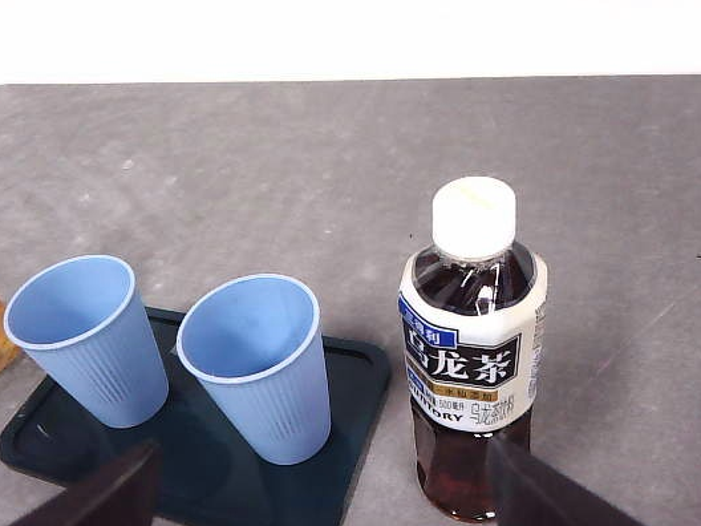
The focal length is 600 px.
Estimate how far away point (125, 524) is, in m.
0.104
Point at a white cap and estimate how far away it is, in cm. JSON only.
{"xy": [473, 206], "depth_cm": 22.0}
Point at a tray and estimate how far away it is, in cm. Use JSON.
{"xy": [219, 488], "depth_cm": 38.5}
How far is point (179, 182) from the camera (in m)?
0.646
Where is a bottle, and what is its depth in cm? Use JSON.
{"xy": [473, 288], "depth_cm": 23.0}
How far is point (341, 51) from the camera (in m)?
0.718
